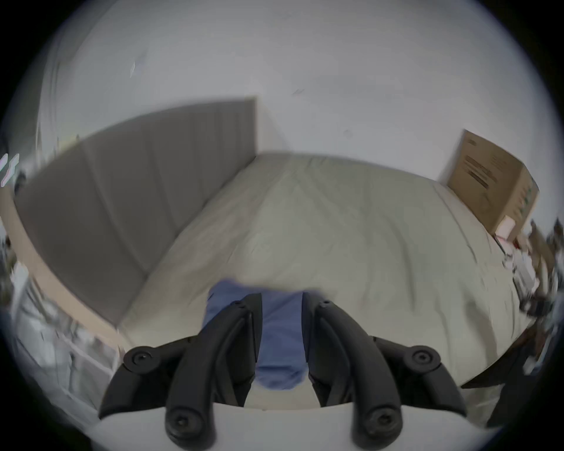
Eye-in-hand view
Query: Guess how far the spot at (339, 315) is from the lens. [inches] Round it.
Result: approx. 3 inches
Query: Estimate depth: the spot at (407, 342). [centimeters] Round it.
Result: approx. 21 centimeters
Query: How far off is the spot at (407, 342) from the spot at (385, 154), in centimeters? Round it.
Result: approx. 109 centimeters
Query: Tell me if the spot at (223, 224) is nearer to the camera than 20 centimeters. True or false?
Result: false
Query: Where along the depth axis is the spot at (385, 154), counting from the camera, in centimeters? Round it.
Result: approx. 91 centimeters
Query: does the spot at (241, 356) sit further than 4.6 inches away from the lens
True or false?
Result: false
